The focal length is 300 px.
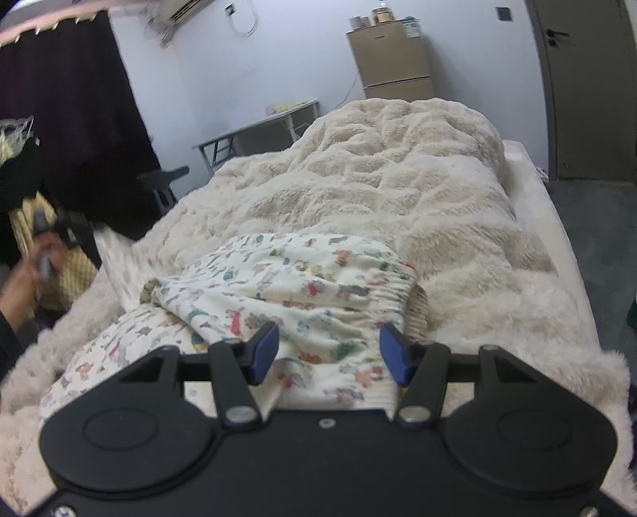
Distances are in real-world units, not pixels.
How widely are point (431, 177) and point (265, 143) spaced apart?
2.134m

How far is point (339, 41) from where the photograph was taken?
1587mm

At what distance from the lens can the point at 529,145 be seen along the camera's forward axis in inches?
57.68

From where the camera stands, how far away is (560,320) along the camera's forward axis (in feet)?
0.561

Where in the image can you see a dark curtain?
(72, 100)

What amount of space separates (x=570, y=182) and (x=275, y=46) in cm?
231.0

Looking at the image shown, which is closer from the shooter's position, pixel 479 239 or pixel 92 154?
pixel 479 239

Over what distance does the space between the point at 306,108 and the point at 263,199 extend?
1.723 meters

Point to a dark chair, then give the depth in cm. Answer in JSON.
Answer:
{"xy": [163, 179], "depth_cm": 152.1}

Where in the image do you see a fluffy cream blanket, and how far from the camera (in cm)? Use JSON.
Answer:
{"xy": [398, 179], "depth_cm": 42.7}

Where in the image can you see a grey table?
(259, 127)

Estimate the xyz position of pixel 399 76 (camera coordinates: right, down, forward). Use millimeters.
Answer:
(360, -946, 1270)

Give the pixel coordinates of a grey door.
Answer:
(589, 80)

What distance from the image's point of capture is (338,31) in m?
1.537

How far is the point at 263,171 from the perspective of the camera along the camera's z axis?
0.885 metres

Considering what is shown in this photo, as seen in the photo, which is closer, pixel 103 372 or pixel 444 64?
pixel 103 372

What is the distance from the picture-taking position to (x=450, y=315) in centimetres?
20.4

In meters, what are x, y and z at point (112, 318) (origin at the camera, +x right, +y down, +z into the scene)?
(-0.540, 0.144, 0.580)

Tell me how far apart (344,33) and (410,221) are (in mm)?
1920

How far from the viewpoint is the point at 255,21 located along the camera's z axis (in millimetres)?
1680

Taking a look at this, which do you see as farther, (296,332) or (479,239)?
(479,239)

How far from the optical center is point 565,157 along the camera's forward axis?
4.401ft

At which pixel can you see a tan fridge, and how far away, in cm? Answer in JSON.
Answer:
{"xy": [392, 68], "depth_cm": 125.2}
